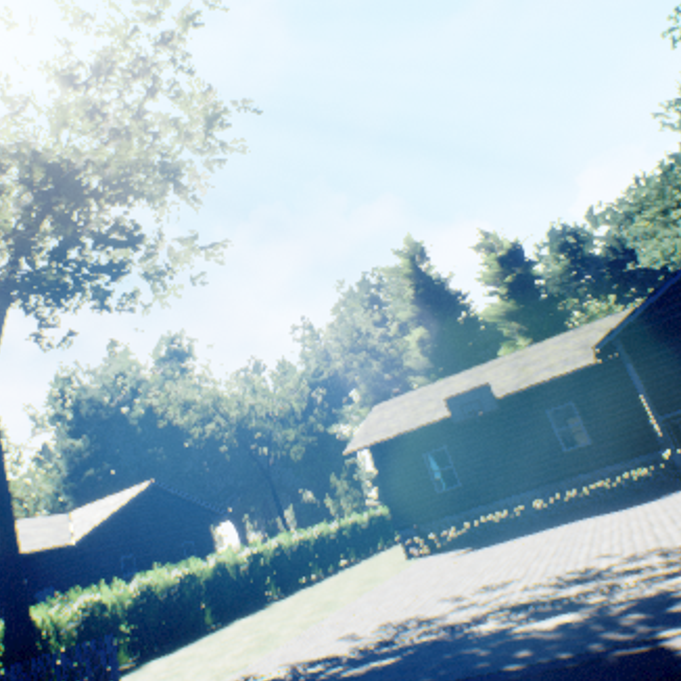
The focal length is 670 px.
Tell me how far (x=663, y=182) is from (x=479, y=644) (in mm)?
38194

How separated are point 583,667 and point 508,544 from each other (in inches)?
583

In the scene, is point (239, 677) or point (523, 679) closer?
point (523, 679)

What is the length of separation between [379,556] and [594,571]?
82.5 ft

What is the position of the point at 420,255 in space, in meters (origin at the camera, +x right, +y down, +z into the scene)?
(7.28, -8.44, 64.40)

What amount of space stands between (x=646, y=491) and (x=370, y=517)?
77.4ft

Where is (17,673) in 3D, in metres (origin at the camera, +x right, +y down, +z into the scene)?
(-6.60, 6.64, 13.66)

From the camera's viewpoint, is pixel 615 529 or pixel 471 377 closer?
pixel 615 529

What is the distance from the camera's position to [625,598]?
9064 mm

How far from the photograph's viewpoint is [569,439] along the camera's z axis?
3548 cm

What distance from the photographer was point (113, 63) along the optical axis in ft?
63.5

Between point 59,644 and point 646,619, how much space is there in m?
17.9

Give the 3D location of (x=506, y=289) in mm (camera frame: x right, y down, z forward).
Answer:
(14975, -5171, 63805)

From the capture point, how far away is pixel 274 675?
11478 millimetres

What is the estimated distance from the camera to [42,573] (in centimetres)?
2934

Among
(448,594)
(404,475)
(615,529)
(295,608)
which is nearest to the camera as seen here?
(448,594)

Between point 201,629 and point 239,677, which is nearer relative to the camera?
point 239,677

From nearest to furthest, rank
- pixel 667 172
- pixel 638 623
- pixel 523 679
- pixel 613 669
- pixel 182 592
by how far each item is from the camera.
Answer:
1. pixel 613 669
2. pixel 523 679
3. pixel 638 623
4. pixel 182 592
5. pixel 667 172

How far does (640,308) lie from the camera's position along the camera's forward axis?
20516mm

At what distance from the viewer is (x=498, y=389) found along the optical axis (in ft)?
87.7

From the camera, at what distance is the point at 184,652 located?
63.8 ft

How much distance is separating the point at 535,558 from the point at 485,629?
6.59m

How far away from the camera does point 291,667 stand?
1186 cm
